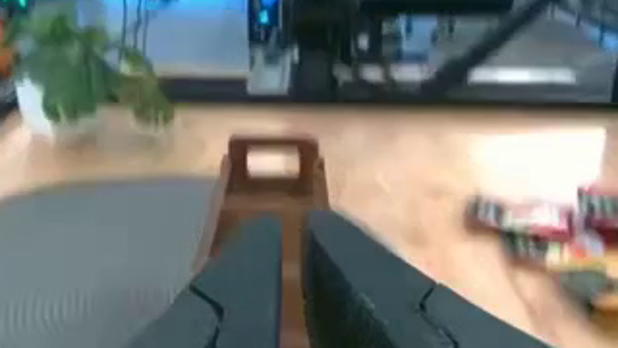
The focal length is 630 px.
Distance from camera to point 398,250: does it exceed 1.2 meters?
no
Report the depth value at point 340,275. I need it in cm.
8.3 centimeters.
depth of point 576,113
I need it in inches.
That's 30.4 inches.
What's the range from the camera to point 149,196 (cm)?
54.6 centimeters or so.
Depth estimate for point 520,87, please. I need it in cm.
The camera is 81.9 centimeters from point 520,87.
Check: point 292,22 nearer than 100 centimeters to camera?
yes
